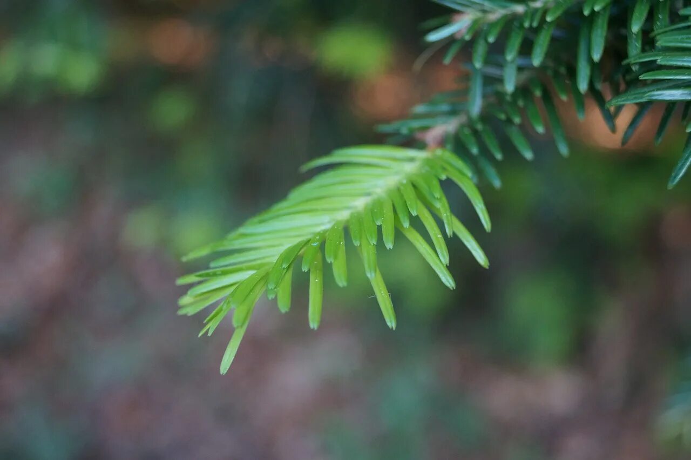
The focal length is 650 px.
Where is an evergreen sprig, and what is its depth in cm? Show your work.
Location: (322, 234)
Edges: (181, 303), (468, 170)
Size in pixels = √((468 − 181)² + (303 − 170)²) = 316 px
True size ≈ 7.5 cm
Depth = focal length × true size ÷ size in pixels = 650 × 7.5 ÷ 316 = 15.4 cm
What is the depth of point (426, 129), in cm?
18.2
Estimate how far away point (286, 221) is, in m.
0.159
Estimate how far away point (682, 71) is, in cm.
13.1
